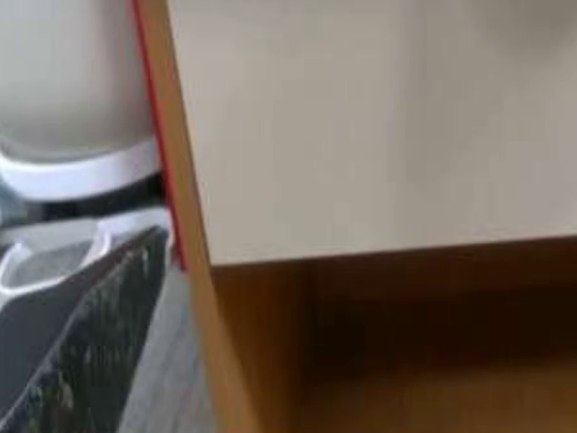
Along the viewing direction, how far away is the surface at (354, 360)? In centimetres, please. Round it. Number only. -> 60
How much distance separates the camera from the surface at (296, 112)? In centimetres, please. Round it. Number only. -> 28
Looking at this photo, is the surface at (398, 384) or the surface at (63, 346) farther from where the picture was taken? -> surface at (398, 384)
